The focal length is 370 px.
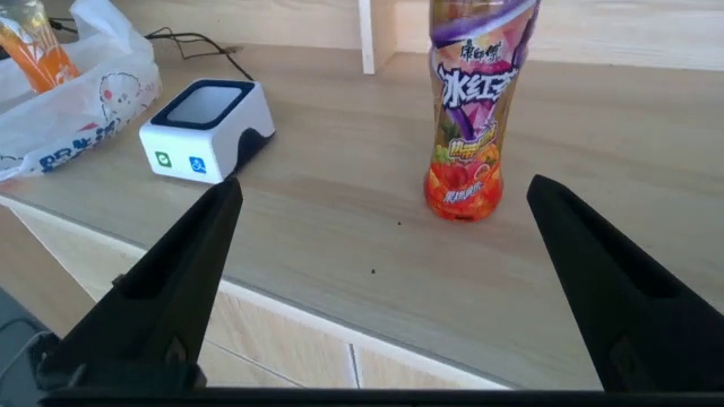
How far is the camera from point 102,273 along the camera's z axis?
1.396ft

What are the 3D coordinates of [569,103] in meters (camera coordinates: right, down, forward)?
(0.260, -0.126, 0.441)

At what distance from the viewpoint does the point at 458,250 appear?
0.926 ft

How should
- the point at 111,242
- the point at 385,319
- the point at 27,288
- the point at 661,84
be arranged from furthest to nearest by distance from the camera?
the point at 27,288
the point at 661,84
the point at 111,242
the point at 385,319

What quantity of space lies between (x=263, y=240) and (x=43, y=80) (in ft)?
1.40

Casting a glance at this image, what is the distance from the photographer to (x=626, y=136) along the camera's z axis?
37.9 cm

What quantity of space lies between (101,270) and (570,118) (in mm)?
571

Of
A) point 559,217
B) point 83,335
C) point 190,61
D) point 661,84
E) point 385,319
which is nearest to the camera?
point 83,335

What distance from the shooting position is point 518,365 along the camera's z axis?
0.21 meters

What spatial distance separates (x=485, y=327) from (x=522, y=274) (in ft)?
0.17

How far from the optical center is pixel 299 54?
2.202ft

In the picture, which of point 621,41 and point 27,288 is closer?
point 621,41

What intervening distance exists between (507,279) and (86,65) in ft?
2.06

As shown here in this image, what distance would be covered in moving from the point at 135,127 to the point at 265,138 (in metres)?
0.21

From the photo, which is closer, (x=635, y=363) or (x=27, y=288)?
(x=635, y=363)

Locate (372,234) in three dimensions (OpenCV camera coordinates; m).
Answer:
(0.013, 0.024, 0.304)

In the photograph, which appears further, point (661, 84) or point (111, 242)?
point (661, 84)

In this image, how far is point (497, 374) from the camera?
21.0cm

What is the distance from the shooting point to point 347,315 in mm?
249

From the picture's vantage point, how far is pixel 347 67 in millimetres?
598

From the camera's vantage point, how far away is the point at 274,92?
55.4 cm

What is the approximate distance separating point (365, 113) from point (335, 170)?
0.12m

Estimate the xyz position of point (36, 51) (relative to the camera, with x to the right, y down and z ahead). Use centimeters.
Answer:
(-40.8, -19.9, 46.6)
